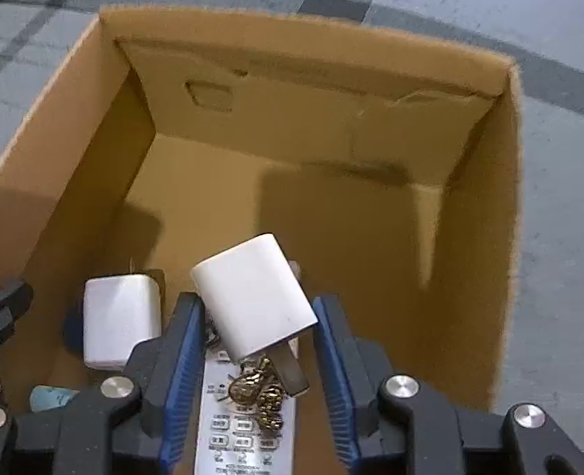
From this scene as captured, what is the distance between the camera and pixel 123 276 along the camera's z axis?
0.733 ft

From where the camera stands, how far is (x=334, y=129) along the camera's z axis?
0.777 ft

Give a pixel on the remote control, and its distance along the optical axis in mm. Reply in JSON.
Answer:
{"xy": [242, 451], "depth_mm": 189}

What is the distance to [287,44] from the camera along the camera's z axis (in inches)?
7.35

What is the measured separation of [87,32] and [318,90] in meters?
0.126

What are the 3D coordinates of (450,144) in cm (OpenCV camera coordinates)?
(8.7, -4.9, 22.0)

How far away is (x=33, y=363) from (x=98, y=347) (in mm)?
49

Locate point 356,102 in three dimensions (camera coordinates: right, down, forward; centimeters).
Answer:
(3.4, -6.8, 21.1)

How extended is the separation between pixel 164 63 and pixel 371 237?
15.7 cm

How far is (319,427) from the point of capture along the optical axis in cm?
21.5

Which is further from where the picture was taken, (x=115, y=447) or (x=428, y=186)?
(x=428, y=186)

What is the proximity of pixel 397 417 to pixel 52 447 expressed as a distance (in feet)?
0.212

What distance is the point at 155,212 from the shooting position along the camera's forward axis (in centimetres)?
26.7

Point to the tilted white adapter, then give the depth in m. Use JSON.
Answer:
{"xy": [254, 297], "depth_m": 0.117}

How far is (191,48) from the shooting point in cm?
20.6

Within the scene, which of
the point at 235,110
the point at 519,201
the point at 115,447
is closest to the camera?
the point at 115,447

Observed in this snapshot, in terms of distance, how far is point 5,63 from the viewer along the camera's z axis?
341mm

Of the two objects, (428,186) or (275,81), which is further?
(428,186)

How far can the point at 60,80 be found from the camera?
179mm
